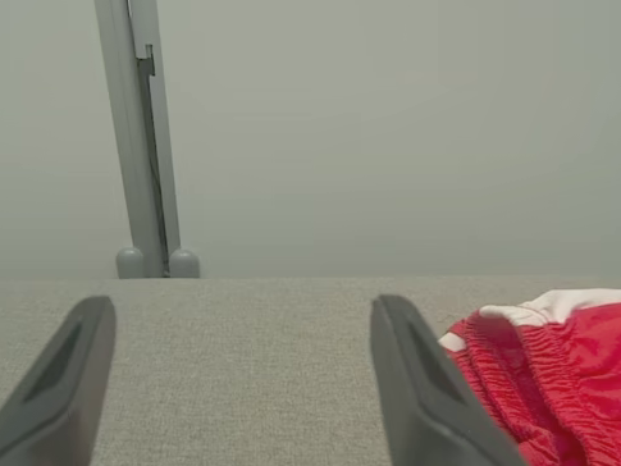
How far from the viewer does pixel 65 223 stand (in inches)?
32.46

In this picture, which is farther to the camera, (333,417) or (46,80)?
(46,80)

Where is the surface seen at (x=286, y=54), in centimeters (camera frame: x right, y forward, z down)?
(-3.2, 73.2, -20.4)

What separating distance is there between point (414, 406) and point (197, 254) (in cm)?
77.7

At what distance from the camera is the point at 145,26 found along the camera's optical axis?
0.72 m

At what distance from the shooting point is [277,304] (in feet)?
1.55

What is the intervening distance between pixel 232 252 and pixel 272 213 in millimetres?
80

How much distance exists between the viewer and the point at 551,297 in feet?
1.02

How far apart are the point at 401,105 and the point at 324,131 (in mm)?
93

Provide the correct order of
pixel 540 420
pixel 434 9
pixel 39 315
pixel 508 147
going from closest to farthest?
pixel 540 420
pixel 39 315
pixel 434 9
pixel 508 147

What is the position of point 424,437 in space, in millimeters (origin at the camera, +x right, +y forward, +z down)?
(14, 83, 26)

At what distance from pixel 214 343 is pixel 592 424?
234 millimetres

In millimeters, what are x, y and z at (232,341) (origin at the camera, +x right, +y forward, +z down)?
(-54, 421, 72)

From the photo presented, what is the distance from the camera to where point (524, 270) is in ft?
2.81

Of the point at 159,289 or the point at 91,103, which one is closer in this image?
the point at 159,289

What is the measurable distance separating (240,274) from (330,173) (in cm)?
18.6

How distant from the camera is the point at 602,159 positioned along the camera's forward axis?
31.28 inches

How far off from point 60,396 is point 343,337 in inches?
14.13

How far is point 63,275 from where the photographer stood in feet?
2.81

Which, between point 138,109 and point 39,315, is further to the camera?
point 138,109

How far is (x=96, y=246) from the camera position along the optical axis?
84.1 centimetres

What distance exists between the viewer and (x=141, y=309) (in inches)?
18.07

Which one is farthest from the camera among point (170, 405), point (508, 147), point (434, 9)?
point (508, 147)
